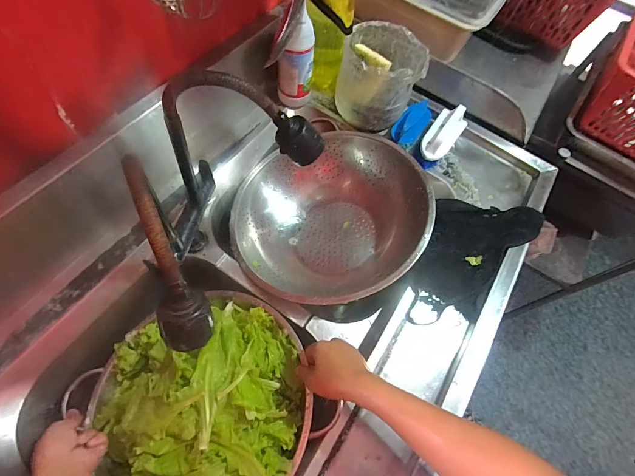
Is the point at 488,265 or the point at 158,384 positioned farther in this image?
the point at 488,265

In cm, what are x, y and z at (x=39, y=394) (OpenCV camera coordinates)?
(-39.4, 22.2, 48.0)

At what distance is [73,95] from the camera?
396 mm

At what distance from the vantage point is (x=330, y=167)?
73.9 centimetres

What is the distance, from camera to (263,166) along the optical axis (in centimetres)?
69.6

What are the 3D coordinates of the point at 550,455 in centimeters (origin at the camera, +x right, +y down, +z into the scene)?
(85.1, 79.3, 124.0)

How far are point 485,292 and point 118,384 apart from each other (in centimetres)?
61.0

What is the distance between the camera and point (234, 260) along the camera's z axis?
58.2 centimetres

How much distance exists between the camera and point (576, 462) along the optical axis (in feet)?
4.065

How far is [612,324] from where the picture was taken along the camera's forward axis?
1.550m

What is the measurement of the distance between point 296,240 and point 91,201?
363 millimetres

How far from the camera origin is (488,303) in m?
0.556

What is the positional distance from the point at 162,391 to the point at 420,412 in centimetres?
33.2

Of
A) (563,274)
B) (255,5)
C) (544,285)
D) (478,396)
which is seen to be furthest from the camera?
(544,285)

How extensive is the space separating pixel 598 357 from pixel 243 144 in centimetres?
169.1

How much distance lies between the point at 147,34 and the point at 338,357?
1.581 feet

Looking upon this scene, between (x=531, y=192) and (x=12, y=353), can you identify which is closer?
(x=12, y=353)

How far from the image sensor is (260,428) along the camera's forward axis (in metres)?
0.458

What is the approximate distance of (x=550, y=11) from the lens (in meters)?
0.836

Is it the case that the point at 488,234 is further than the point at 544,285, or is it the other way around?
the point at 544,285

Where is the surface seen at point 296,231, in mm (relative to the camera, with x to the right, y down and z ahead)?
(-44, -14, 725)

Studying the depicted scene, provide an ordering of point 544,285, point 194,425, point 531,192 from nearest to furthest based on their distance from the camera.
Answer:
point 194,425 < point 531,192 < point 544,285

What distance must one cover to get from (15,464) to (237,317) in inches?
12.62
